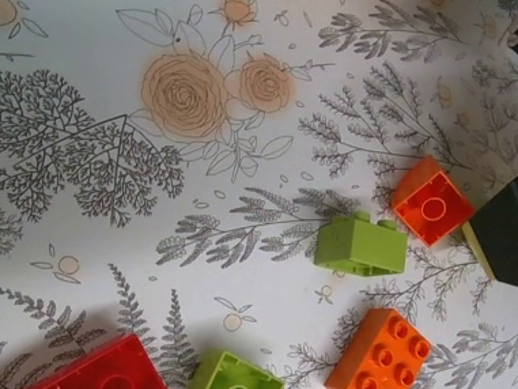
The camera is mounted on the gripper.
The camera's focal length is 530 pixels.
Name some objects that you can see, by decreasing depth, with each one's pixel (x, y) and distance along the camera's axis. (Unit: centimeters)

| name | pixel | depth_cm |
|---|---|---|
| orange toy brick | [426, 200] | 27.6 |
| green toy brick | [354, 245] | 23.7 |

